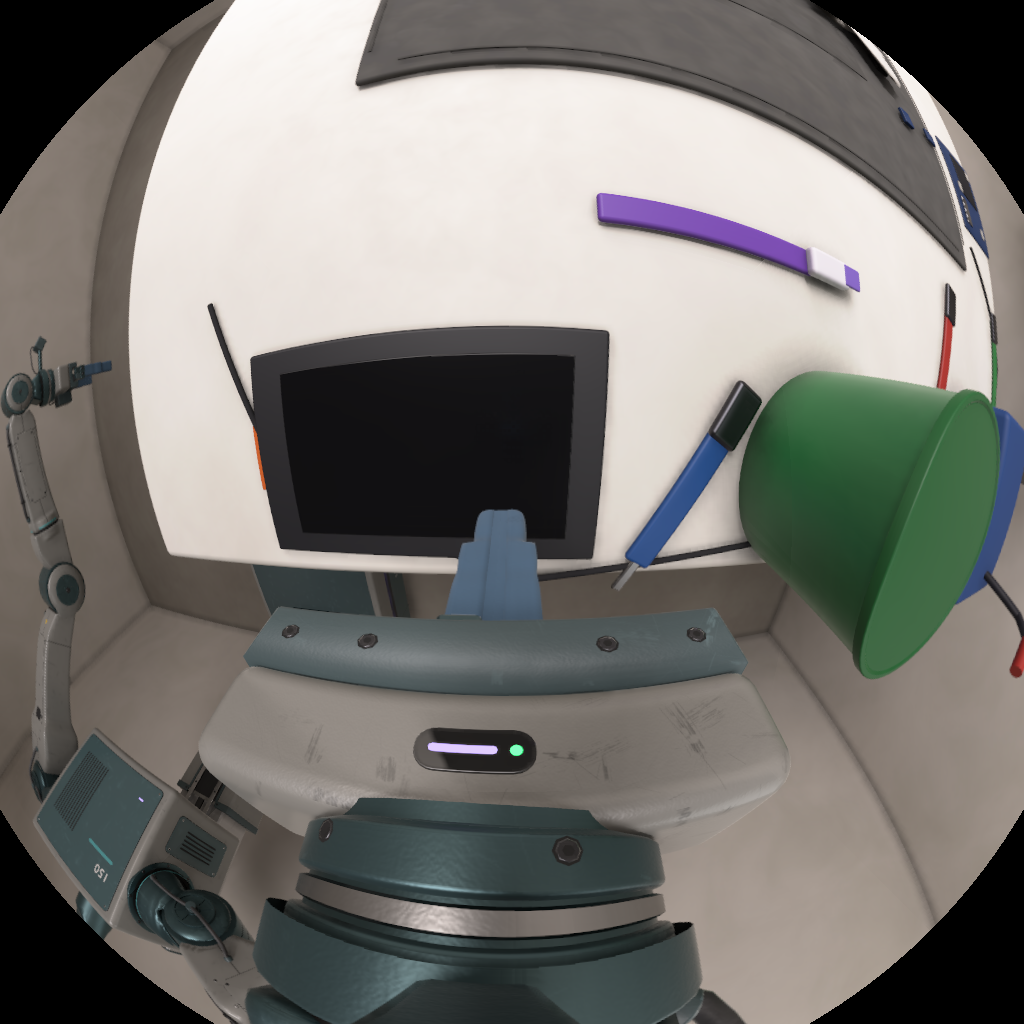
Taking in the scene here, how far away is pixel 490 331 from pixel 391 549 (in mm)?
188

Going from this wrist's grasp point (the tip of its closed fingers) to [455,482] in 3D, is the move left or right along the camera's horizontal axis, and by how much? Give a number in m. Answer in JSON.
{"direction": "left", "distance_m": 0.037}

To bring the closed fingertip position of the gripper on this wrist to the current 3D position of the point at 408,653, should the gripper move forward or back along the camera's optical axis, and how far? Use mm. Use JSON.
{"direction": "back", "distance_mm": 97}

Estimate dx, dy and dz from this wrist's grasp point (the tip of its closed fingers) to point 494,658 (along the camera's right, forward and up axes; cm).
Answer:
(0.1, -9.8, -2.1)

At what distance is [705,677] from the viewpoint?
0.194 feet

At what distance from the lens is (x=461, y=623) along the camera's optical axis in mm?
75

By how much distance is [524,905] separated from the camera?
0.022 meters

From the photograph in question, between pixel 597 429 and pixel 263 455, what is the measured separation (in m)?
0.278

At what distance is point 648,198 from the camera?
0.181m

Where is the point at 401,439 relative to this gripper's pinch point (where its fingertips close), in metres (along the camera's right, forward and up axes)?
(-0.077, 0.087, 0.061)

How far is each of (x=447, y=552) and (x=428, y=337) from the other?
0.167m

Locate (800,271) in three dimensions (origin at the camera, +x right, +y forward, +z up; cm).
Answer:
(24.9, 18.5, 20.8)

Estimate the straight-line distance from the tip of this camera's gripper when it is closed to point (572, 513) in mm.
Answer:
120

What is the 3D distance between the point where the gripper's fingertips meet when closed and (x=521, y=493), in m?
0.105

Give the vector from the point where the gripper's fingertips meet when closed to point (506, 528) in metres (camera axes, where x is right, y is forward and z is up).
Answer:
(0.002, -0.021, 0.001)

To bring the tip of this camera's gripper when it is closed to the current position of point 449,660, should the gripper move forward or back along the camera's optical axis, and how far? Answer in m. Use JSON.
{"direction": "back", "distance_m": 0.099}

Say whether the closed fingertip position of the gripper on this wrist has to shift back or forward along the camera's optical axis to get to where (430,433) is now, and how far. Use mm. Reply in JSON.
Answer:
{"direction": "forward", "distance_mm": 85}

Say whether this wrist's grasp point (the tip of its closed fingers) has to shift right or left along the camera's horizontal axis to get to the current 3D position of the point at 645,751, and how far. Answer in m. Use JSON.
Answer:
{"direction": "right", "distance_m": 0.025}

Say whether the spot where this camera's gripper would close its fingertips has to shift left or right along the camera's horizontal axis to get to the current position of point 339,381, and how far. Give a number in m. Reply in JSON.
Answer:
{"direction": "left", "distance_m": 0.124}

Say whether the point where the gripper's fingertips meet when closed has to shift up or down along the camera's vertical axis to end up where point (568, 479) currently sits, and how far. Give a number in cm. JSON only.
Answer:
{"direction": "up", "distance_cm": 3.2}
